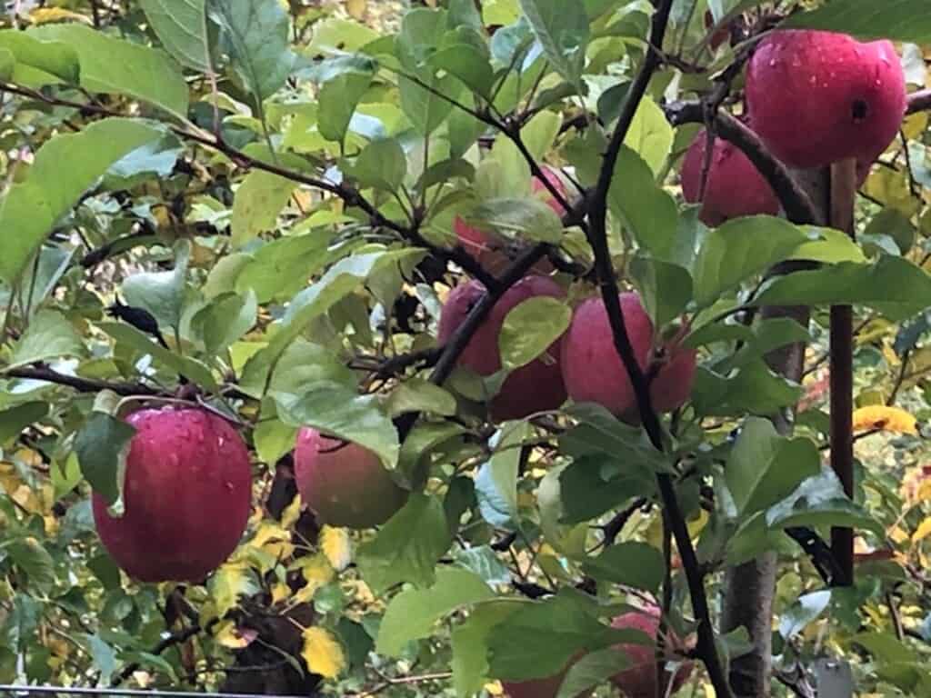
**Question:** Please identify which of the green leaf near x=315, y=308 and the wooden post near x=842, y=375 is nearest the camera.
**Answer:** green leaf

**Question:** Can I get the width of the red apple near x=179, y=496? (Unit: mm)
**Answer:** 73

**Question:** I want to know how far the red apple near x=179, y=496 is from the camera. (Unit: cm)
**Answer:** 95.0

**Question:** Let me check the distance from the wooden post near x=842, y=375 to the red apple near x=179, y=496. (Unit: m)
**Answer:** 0.407

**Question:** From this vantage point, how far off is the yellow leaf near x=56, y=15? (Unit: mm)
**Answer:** 1883

